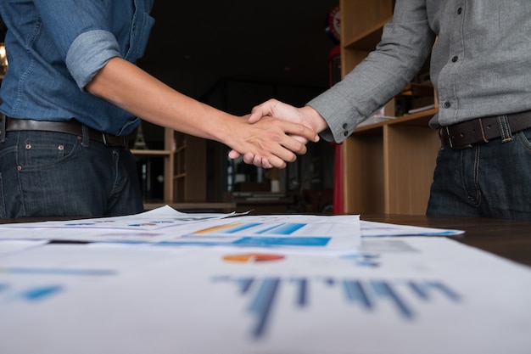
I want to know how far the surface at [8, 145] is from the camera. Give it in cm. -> Estimated at 122.6 cm.
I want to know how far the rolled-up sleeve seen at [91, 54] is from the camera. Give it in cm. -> Estimated at 109.0 cm.
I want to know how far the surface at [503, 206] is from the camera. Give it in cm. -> Estimated at 113.0 cm.
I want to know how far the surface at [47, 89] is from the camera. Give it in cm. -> Estimated at 122.7 cm.
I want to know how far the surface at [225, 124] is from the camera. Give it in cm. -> Estimated at 118.3 cm.
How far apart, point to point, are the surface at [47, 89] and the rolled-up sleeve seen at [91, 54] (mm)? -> My estimate is 197 mm.
